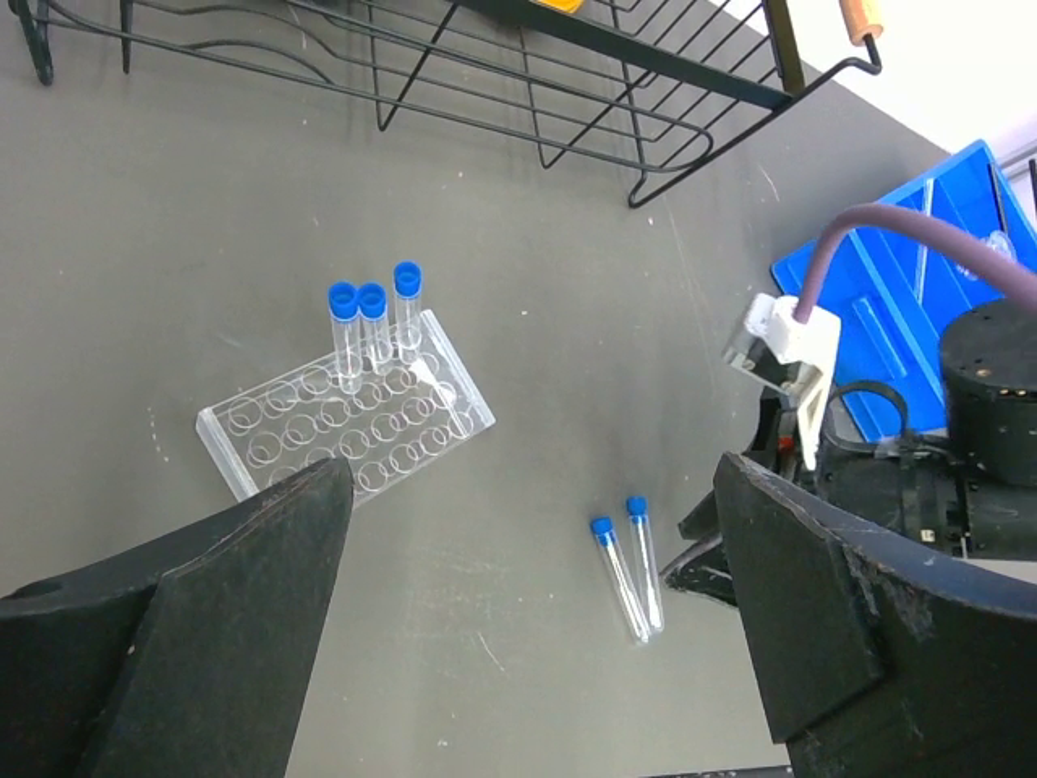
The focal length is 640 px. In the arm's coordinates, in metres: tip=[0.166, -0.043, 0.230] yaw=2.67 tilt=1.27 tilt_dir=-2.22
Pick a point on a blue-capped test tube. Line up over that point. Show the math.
Blue-capped test tube: pixel (344, 303)
Spot straight below the gripper: (330, 552)
Offset right in the picture ≈ -0.023 m, after correcting for the viewing angle (in raw pixels, the point is right of the landing spot)
Offset up in the picture ≈ 0.100 m
Picture right, in the arm's axes = (cos(yaw), sin(yaw)) = (cos(2.67), sin(2.67)) = (-0.891, 0.454)
Picture up, in the arm's axes = (-sin(yaw), cos(yaw)) = (-0.454, -0.891)
Move = offset right · picture right + offset up · picture up = -0.023 · (-0.891, 0.454) + 0.100 · (-0.454, -0.891) = (-0.025, -0.100) m
New position = tip + move = (0.166, -0.043) + (-0.025, -0.100) = (0.141, -0.143) m
Distance to move = √((-0.025)² + (-0.100)²) = 0.103 m
Lined up to begin with (within 0.02 m)? 0.103 ≥ 0.02, so no
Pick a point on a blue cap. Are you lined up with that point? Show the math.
Blue cap: pixel (409, 271)
Spot straight below the gripper: (330, 552)
Offset right in the picture ≈ 0.004 m
Offset up in the picture ≈ 0.123 m
Picture right, in the arm's axes = (cos(yaw), sin(yaw)) = (cos(2.67), sin(2.67)) = (-0.891, 0.454)
Picture up, in the arm's axes = (-sin(yaw), cos(yaw)) = (-0.454, -0.891)
Move = offset right · picture right + offset up · picture up = 0.004 · (-0.891, 0.454) + 0.123 · (-0.454, -0.891) = (-0.059, -0.108) m
New position = tip + move = (0.166, -0.043) + (-0.059, -0.108) = (0.107, -0.151) m
Distance to move = √((-0.059)² + (-0.108)²) = 0.123 m
Lined up (within 0.02 m)? 0.123 ≥ 0.02, so no
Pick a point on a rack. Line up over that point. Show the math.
Rack: pixel (665, 64)
Spot straight below the gripper: (330, 552)
Offset right in the picture ≈ 0.118 m
Offset up in the picture ≈ 0.251 m
Picture right, in the arm's axes = (cos(yaw), sin(yaw)) = (cos(2.67), sin(2.67)) = (-0.891, 0.454)
Picture up, in the arm's axes = (-sin(yaw), cos(yaw)) = (-0.454, -0.891)
Move = offset right · picture right + offset up · picture up = 0.118 · (-0.891, 0.454) + 0.251 · (-0.454, -0.891) = (-0.219, -0.170) m
New position = tip + move = (0.166, -0.043) + (-0.219, -0.170) = (-0.053, -0.213) m
Distance to move = √((-0.219)² + (-0.170)²) = 0.277 m
Lined up to begin with (within 0.02 m)? 0.277 ≥ 0.02, so no
